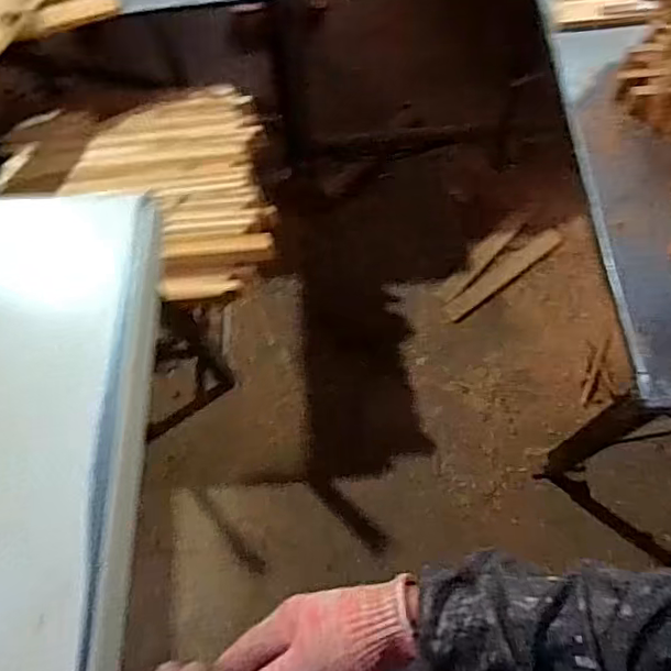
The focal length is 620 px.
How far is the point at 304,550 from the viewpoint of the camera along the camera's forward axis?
1.409m

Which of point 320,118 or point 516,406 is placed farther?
point 320,118

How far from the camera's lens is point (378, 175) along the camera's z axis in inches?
69.50

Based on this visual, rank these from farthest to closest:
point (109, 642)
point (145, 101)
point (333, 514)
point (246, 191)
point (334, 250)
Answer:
point (334, 250)
point (333, 514)
point (145, 101)
point (246, 191)
point (109, 642)

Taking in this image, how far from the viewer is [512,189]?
166.1 cm

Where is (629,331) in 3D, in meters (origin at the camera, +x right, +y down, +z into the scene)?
(0.427, -0.006, 0.894)

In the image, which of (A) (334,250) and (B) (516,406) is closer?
(B) (516,406)

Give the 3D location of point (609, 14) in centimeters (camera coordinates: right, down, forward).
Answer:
(47.1, -55.1, 105.7)

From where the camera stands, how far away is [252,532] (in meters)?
1.436

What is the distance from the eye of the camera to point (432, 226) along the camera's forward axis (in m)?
1.748

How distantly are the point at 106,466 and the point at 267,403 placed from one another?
3.125 ft

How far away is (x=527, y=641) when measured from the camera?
0.411m

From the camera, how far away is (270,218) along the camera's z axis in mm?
1167

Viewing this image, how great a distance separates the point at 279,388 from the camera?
1537 mm

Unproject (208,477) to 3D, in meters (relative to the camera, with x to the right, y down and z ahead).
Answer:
(-0.304, 0.341, 1.472)

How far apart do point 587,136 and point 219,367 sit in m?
0.971

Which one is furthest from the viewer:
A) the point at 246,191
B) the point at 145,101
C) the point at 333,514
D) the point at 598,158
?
the point at 333,514

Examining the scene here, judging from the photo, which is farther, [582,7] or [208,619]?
[208,619]

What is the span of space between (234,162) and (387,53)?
711 millimetres

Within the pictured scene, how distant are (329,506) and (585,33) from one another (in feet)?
3.618

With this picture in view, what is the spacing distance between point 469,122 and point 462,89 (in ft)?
0.282

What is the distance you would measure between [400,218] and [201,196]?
763 millimetres

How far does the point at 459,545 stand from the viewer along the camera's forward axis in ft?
4.638
